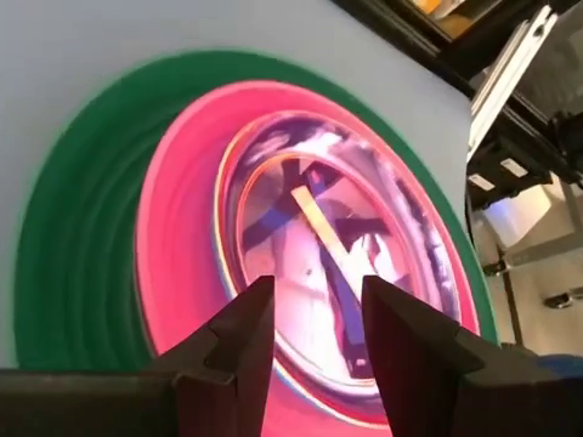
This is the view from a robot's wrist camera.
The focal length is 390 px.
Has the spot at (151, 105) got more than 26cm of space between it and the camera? no
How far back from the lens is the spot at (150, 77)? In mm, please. 156mm
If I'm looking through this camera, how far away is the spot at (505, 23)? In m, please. 0.368m
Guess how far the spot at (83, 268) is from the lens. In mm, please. 124mm
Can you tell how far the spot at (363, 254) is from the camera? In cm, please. 20.0cm
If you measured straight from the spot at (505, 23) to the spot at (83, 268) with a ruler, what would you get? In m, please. 0.410m
